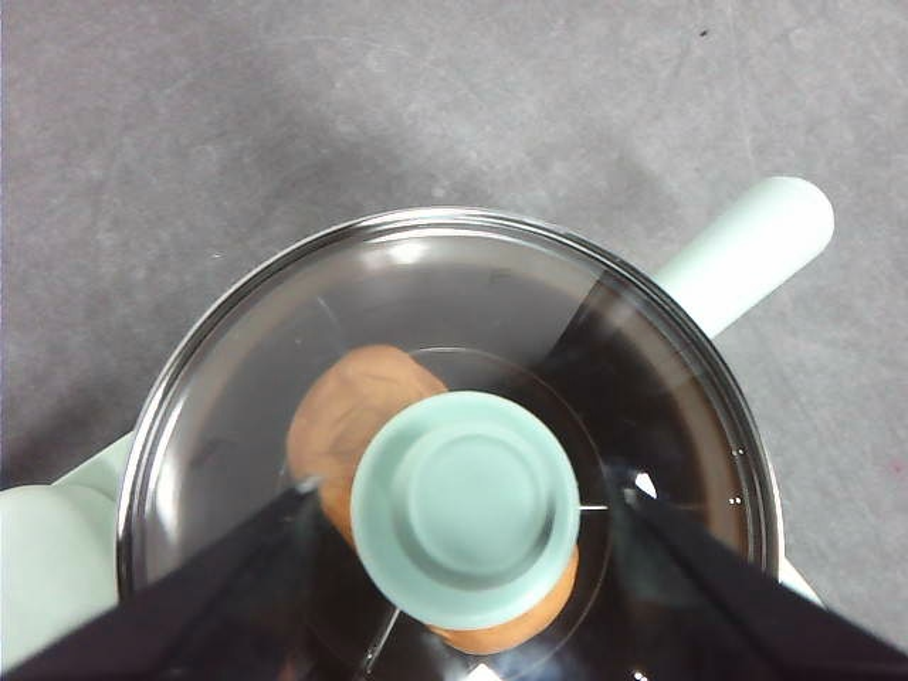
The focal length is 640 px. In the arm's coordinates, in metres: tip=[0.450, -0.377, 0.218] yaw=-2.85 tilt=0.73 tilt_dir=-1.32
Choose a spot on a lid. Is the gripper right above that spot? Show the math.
Lid: at (447, 453)
Where the gripper would land: (469, 495)
Error right in the picture ≈ -0.004 m
Error up in the picture ≈ 0.007 m
Picture right, in the arm's axes = (cos(yaw), sin(yaw)) = (cos(-2.85), sin(-2.85)) = (-0.958, -0.287)
Picture up, in the arm's axes = (-sin(yaw), cos(yaw)) = (0.287, -0.958)
Move = error right × picture right + error up × picture up = -0.004 × (-0.958, -0.287) + 0.007 × (0.287, -0.958) = (0.006, -0.006) m
Goal = tip + move = (0.450, -0.377) + (0.006, -0.006) = (0.456, -0.383) m
Distance to move = √(0.006² + (-0.006)²) = 0.008 m
Lined up (within 0.02 m)? 0.008 < 0.02, so yes
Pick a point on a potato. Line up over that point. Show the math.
Potato: at (355, 427)
Where the gripper would land: (469, 495)
Error right in the picture ≈ -0.028 m
Error up in the picture ≈ 0.022 m
Picture right, in the arm's axes = (cos(yaw), sin(yaw)) = (cos(-2.85), sin(-2.85)) = (-0.958, -0.287)
Picture up, in the arm's axes = (-sin(yaw), cos(yaw)) = (0.287, -0.958)
Move = error right × picture right + error up × picture up = -0.028 × (-0.958, -0.287) + 0.022 × (0.287, -0.958) = (0.033, -0.013) m
Goal = tip + move = (0.450, -0.377) + (0.033, -0.013) = (0.483, -0.390) m
Distance to move = √(0.033² + (-0.013)²) = 0.035 m
Already lined up (within 0.02 m)? 0.035 ≥ 0.02, so no
